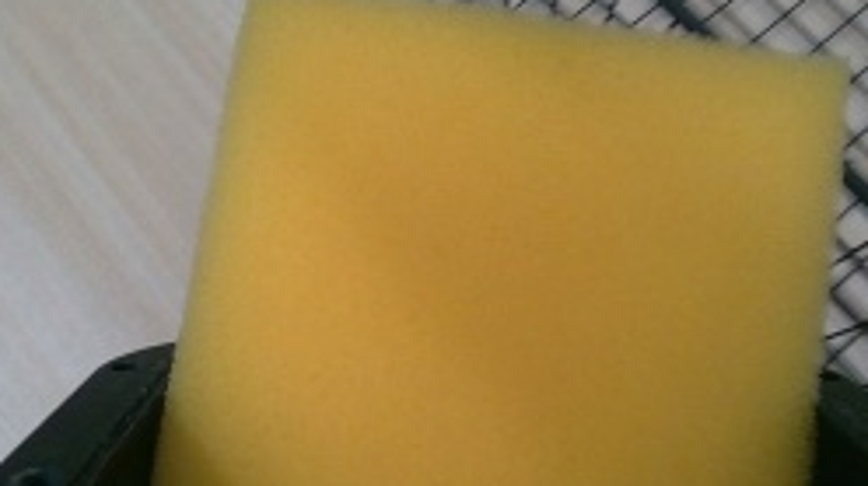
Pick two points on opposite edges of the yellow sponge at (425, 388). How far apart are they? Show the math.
Physical size ≈ 6.2 cm
Edges: (176, 364), (806, 426)
Size in the image = √((806 − 176)² + (426 − 364)²) = 633 px
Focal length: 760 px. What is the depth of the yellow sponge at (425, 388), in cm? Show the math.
Distance = focal length × physical size / size in the image = 760 × 6.2 / 633 = 7.4 cm
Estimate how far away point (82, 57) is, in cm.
22.2
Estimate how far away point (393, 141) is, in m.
0.074
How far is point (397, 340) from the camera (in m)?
0.073
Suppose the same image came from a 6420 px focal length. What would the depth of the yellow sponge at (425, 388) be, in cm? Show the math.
Distance = focal length × physical size / size in the image = 6420 × 6.2 / 633 = 62.9 cm
